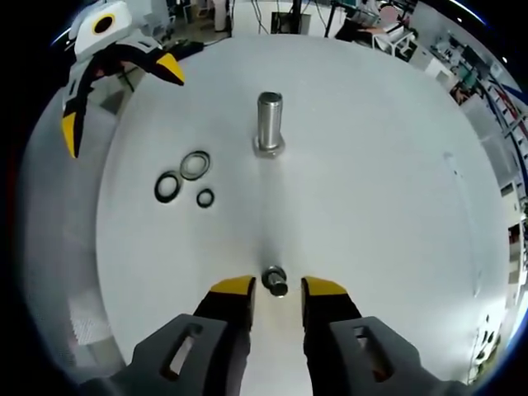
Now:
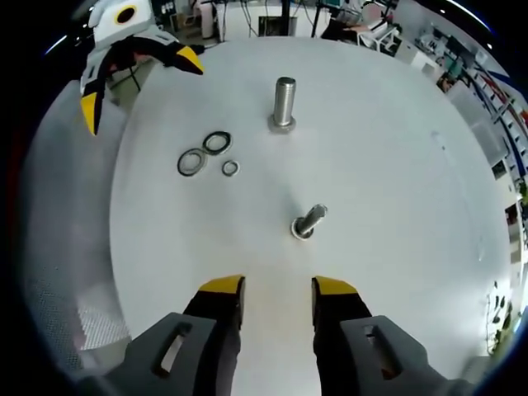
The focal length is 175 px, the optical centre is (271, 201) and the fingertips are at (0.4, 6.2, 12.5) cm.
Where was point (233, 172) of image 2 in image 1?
[208, 203]
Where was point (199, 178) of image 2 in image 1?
[174, 206]
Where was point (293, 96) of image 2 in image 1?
[280, 115]
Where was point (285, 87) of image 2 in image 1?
[269, 107]
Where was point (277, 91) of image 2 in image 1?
[260, 111]
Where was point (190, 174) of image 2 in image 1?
[167, 200]
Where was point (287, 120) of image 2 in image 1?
[274, 143]
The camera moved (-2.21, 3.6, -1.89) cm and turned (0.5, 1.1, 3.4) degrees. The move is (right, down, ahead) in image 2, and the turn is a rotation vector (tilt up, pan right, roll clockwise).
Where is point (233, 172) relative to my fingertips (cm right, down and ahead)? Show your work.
In image 1: (208, 203)
Lens distortion: small
Corrected for the turn = (208, 203) rotated by (-0.5, -1.1, -3.4) degrees = (204, 208)
Parallax in y = 208 − 172 = 36 px
Pixels from centre = 208 − 201 = 7 px
Depth = (focal length × move down − pixels from centre × move ahead) / parallax = (175 × 3.6 − 7 × (-1.89)) / 36 = (630 − (-13.23)) / 36 = 643.23 / 36 = 17.9 cm
Right of the camera ≈ -4.0 cm
Down from the camera ≈ -3.1 cm
Offset = (right, down, depth) − fingertips = (-4.0, -3.1, 17.9) − (0.4, 6.2, 12.5) = (-4.4, -9.3, 5.4) cm
Between the fingers? no
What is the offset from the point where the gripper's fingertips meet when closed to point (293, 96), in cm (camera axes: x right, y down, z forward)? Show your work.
In image 1: (280, 115)
Lens distortion: too large to triangulate
Depth by eye ≈ 15.1 cm
Right of the camera ≈ 2.2 cm
Down from the camera ≈ -10.5 cm
Offset = (right, down, depth) − fingertips = (2.2, -10.5, 15.1) − (0.4, 6.2, 12.5) = (1.8, -16.7, 2.6) cm
Between the fingers? no
